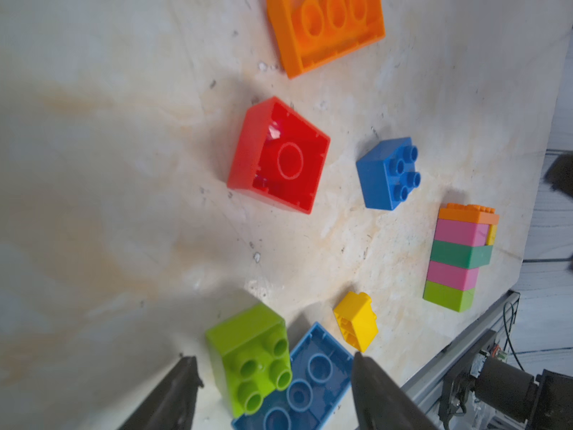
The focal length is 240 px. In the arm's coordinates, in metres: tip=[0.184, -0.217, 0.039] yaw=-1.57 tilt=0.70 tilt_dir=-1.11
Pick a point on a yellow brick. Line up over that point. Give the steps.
Yellow brick: pixel (355, 317)
Spot straight below the gripper: (264, 358)
Gap right in the image ≈ 0.072 m
Gap up in the image ≈ -0.010 m (as if seen from straight overhead; perspective puts the point's pixel above the landing spot)
Image right, in the arm's axes = (cos(yaw), sin(yaw)) = (cos(-1.57), sin(-1.57)) = (0.001, -1.000)
Image up, in the arm's axes = (-sin(yaw), cos(yaw)) = (1.000, 0.001)
Move = gap right × image right + gap up × image up = 0.072 × (0.001, -1.000) + (-0.010) × (1.000, 0.001) = (-0.010, -0.072) m
New position = tip + move = (0.184, -0.217) + (-0.010, -0.072) = (0.174, -0.289) m
Length of the move = √((-0.010)² + (-0.072)²) = 0.073 m
Lined up to begin with (within 0.02 m)? 0.073 ≥ 0.02, so no
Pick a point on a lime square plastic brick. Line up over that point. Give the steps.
Lime square plastic brick: pixel (248, 341)
Spot straight below the gripper: (264, 358)
Gap right in the image ≈ -0.005 m
Gap up in the image ≈ 0.008 m
Image right, in the arm's axes = (cos(yaw), sin(yaw)) = (cos(-1.57), sin(-1.57)) = (0.001, -1.000)
Image up, in the arm's axes = (-sin(yaw), cos(yaw)) = (1.000, 0.001)
Move = gap right × image right + gap up × image up = -0.005 × (0.001, -1.000) + 0.008 × (1.000, 0.001) = (0.008, 0.005) m
New position = tip + move = (0.184, -0.217) + (0.008, 0.005) = (0.192, -0.212) m
Length of the move = √(0.008² + 0.005²) = 0.009 m
Lined up to begin with (within 0.02 m)? 0.009 < 0.02, so yes
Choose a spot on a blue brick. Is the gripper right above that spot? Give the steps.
Blue brick: pixel (389, 176)
Spot straight below the gripper: (264, 358)
Gap right in the image ≈ 0.087 m
Gap up in the image ≈ 0.069 m
Image right, in the arm's axes = (cos(yaw), sin(yaw)) = (cos(-1.57), sin(-1.57)) = (0.001, -1.000)
Image up, in the arm's axes = (-sin(yaw), cos(yaw)) = (1.000, 0.001)
Move = gap right × image right + gap up × image up = 0.087 × (0.001, -1.000) + 0.069 × (1.000, 0.001) = (0.069, -0.087) m
New position = tip + move = (0.184, -0.217) + (0.069, -0.087) = (0.253, -0.304) m
Length of the move = √(0.069² + (-0.087)²) = 0.111 m
Lined up (within 0.02 m)? 0.111 ≥ 0.02, so no
